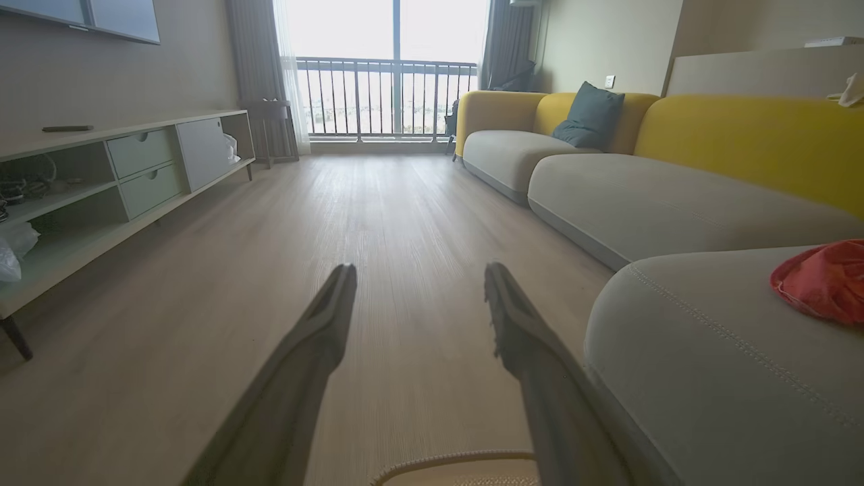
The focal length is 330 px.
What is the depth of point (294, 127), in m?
2.799
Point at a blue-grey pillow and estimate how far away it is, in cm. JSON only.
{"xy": [586, 130], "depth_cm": 171.0}
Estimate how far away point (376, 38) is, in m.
2.968
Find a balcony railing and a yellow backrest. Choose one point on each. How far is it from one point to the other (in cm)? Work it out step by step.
Balcony railing: pixel (370, 96), depth ≈ 316.4 cm
Yellow backrest: pixel (778, 142), depth ≈ 101.4 cm
Gap in the image plane ≈ 197.7 cm
Depth gap = 316.4 − 101.4 = 215.0 cm
Total distance = √(gap in the image plane² + depth gap²) = √(197.7² + 215.0²) = 292.1 cm
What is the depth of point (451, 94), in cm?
326.2
